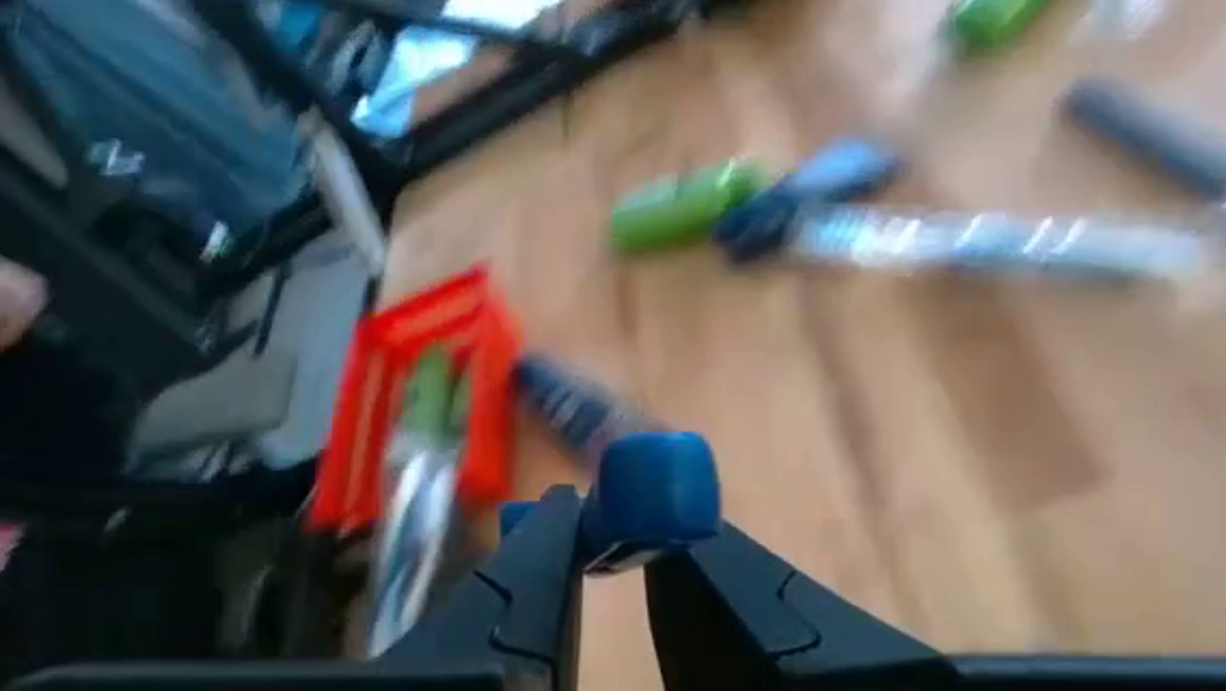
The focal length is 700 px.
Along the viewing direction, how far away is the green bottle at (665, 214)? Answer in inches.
Approximately 16.7 inches.

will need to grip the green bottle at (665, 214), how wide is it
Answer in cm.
Close to 3.8 centimeters.

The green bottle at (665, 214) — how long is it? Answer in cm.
close to 9.3 centimeters

